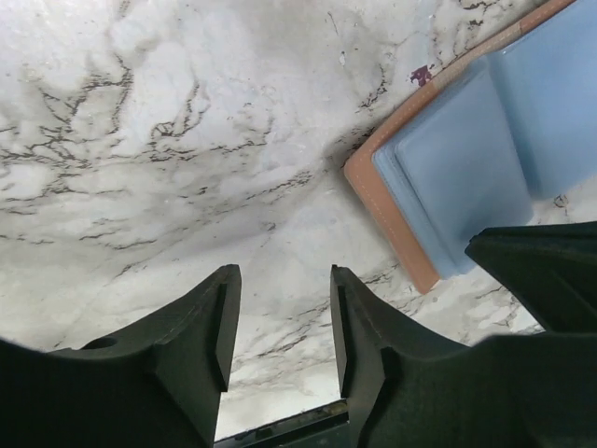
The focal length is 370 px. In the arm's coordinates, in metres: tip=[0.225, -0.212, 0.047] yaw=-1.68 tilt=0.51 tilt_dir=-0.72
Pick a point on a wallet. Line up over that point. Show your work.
Wallet: at (496, 135)
Where the gripper would land: (266, 237)
Offset right in the image ≈ 0.110 m
Offset up in the image ≈ 0.045 m
Image right, in the arm's axes = (cos(yaw), sin(yaw)) = (cos(-1.68), sin(-1.68)) = (-0.109, -0.994)
Image up, in the arm's axes = (-sin(yaw), cos(yaw)) = (0.994, -0.109)
Move = offset right * image right + offset up * image up = 0.110 * (-0.109, -0.994) + 0.045 * (0.994, -0.109) = (0.033, -0.114) m
Goal = tip + move = (0.225, -0.212) + (0.033, -0.114) = (0.258, -0.326) m
Length of the move = sqrt(0.033^2 + (-0.114)^2) = 0.119 m
Lined up before moving (within 0.02 m)? 0.119 >= 0.02, so no
